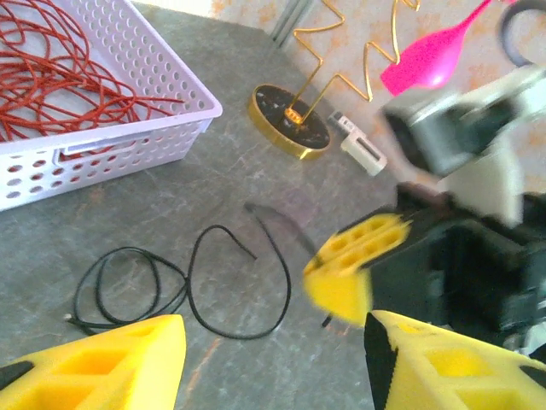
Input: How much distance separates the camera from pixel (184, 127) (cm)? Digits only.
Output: 32.2
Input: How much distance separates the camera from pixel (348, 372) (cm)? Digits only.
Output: 33.2
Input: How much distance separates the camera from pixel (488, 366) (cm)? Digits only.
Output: 6.3
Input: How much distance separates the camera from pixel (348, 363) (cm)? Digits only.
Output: 33.9
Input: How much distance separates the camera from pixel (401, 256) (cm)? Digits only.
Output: 16.2
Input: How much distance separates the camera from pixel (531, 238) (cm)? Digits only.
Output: 14.5
